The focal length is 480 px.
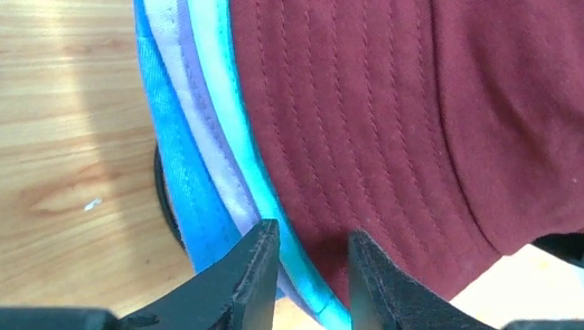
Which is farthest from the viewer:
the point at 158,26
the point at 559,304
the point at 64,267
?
the point at 559,304

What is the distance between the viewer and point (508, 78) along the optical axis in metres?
0.137

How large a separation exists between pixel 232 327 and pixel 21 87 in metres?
0.225

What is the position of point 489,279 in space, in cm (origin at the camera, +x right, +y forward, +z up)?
(18.9, 45.0, -11.0)

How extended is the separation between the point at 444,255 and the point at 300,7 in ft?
0.294

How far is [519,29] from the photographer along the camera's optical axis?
0.133 m

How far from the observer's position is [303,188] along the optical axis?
0.146 m

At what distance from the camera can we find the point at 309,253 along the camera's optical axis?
0.150m

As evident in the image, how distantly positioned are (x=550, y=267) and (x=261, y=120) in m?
0.522

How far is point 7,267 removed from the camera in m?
0.217

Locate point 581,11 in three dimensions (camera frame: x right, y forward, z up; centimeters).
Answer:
(8.3, 13.4, 4.4)

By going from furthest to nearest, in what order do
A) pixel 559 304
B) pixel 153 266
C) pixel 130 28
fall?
pixel 559 304 → pixel 130 28 → pixel 153 266

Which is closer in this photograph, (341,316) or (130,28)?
(341,316)

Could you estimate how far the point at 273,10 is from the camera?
5.38 inches

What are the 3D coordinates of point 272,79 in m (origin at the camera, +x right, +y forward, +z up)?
(-0.005, 0.140, 0.024)

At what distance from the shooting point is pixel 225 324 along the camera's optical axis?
0.074 meters

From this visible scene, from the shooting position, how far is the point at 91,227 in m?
0.245

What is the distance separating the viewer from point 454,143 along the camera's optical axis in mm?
144

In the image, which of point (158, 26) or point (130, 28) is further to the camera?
point (130, 28)

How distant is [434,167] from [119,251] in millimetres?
173

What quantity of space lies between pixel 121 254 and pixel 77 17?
5.44 inches

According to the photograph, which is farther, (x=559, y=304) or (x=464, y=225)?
(x=559, y=304)

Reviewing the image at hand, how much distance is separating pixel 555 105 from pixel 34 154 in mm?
228
